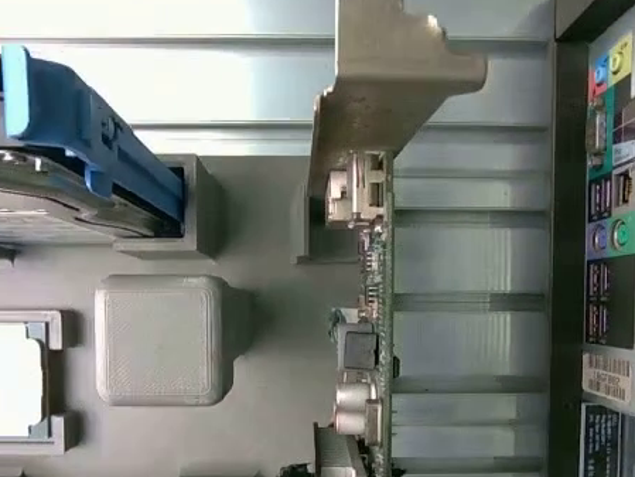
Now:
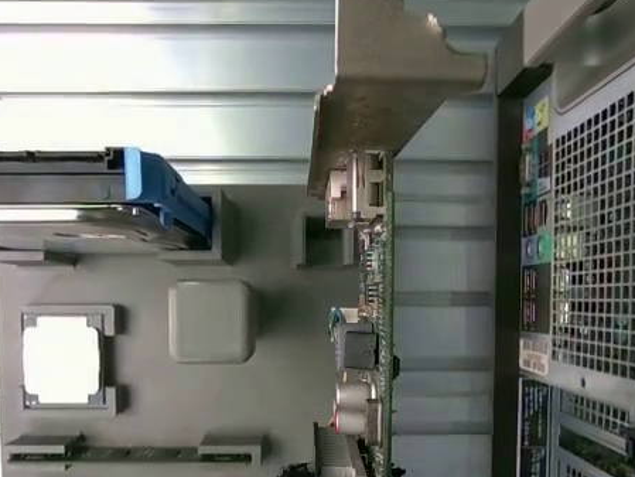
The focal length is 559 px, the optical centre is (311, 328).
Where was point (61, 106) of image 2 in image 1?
hidden
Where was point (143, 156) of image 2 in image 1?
[35, 63]
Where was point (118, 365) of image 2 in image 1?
[68, 387]
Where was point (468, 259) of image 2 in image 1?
[514, 252]
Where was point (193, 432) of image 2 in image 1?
[165, 470]
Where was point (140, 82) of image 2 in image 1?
[97, 26]
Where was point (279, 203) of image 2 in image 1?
[274, 179]
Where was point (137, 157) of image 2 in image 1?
[22, 62]
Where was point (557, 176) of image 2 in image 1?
out of view
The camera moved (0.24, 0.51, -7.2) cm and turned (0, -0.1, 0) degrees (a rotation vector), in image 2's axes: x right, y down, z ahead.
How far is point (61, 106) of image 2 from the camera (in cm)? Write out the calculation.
Same point in image 1: hidden, so can't triangulate
Depth by eye ≈ 33.2 cm
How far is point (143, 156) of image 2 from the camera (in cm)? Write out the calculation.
Same point in image 1: (35, 63)
Lens distortion: small
Without the rotation = (35, 63) rotated by (0, 0.1, 0) degrees = (36, 63)
Shift in x = 36 - 143 = -107 px
Pixels from centre = 36 - 311 = -275 px
Depth = (focal length * move right - pixels from centre * move ahead) / shift = (559 * 0.24 - (-275) * (-7.2)) / (-107) = (134.16 - 1980) / (-107) = -1845.84 / (-107) = 17.3 cm
